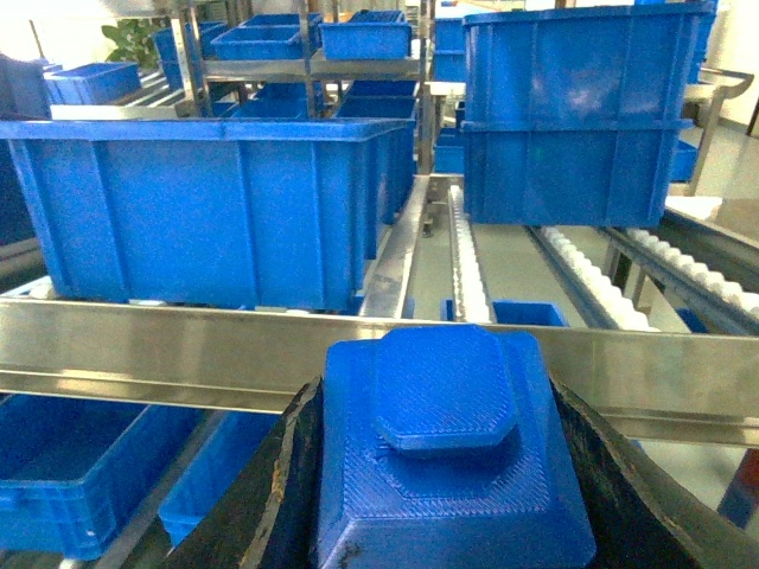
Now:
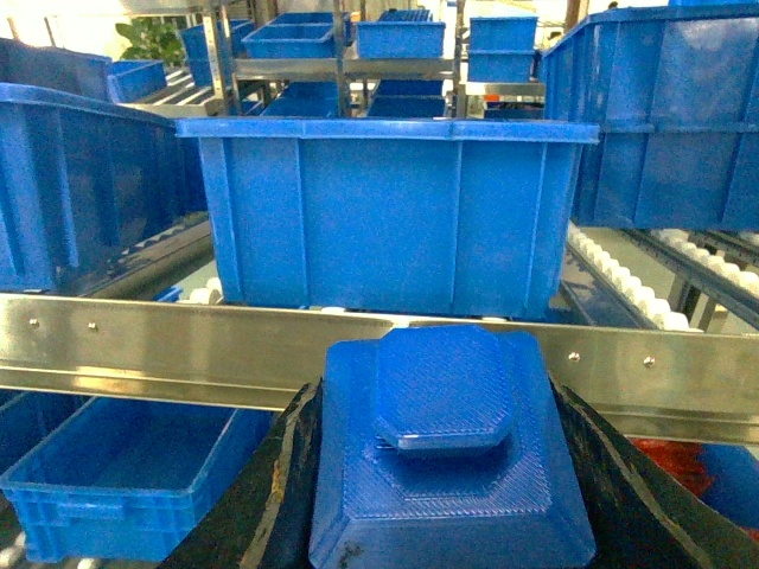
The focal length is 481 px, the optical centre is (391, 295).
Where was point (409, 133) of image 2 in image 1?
[189, 134]
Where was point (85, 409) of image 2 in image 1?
[3, 405]
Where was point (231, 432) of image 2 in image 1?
[141, 426]
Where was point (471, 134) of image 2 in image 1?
[246, 134]
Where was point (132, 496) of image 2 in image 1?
[25, 487]
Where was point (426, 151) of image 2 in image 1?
[208, 150]
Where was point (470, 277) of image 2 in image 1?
[268, 271]
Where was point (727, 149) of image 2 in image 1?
[604, 147]
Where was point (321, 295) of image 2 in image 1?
[139, 289]
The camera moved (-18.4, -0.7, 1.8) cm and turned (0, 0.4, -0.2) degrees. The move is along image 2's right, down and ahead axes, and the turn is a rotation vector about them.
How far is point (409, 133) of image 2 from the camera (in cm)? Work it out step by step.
Same point in image 1: (189, 134)
Lens distortion: small
Corrected for the turn = (189, 134) rotated by (0, -0.4, 0.2) degrees = (186, 133)
Disparity in x = 186 - 409 = -223 px
Pixels from centre = 186 - 391 = -205 px
Depth = (focal length * move right - pixels from centre * move ahead) / disparity = (481 * (-18.4) - (-205) * 1.8) / (-223) = (-8850.4 - (-369)) / (-223) = -8481.4 / (-223) = 38.0 cm
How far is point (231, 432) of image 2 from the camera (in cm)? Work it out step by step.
Same point in image 1: (141, 426)
Lens distortion: small
Corrected for the turn = (141, 426) rotated by (0, -0.4, 0.2) degrees = (136, 426)
Disparity in x = 136 - 231 = -95 px
Pixels from centre = 136 - 391 = -255 px
Depth = (focal length * move right - pixels from centre * move ahead) / disparity = (481 * (-18.4) - (-255) * 1.8) / (-95) = (-8850.4 - (-459)) / (-95) = -8391.4 / (-95) = 88.3 cm
